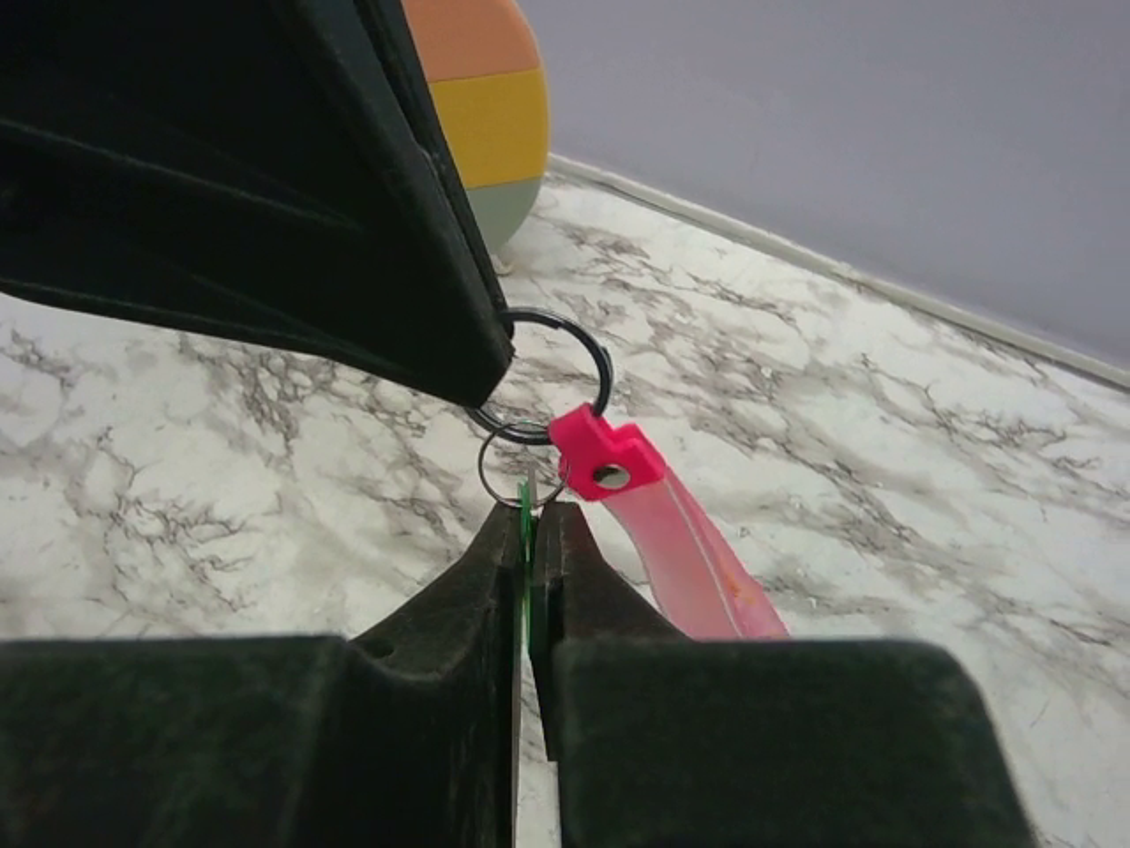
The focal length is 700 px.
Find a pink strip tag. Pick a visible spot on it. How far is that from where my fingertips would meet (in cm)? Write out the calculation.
Where the fingertips would meet: at (536, 513), depth ≈ 14.9 cm
Pink strip tag: at (708, 592), depth ≈ 15.4 cm
Ahead = object depth - fingertip depth = 15.4 - 14.9 = 0.5 cm
Right of the fingertips ≈ 3.8 cm
Down from the fingertips ≈ 1.8 cm
Straight-line distance = √(ahead² + right² + down²) = √(0.5² + 3.8² + 1.8²) = 4.2 cm
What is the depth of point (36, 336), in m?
0.553
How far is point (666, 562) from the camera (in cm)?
15.4
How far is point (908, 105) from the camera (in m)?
0.532
